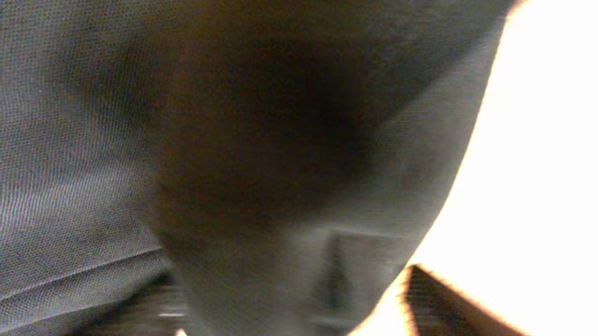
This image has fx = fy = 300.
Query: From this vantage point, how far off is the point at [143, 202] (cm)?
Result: 11.8
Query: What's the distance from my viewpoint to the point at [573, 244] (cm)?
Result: 21.6
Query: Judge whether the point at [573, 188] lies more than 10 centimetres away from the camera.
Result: yes
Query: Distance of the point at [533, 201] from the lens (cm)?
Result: 18.7
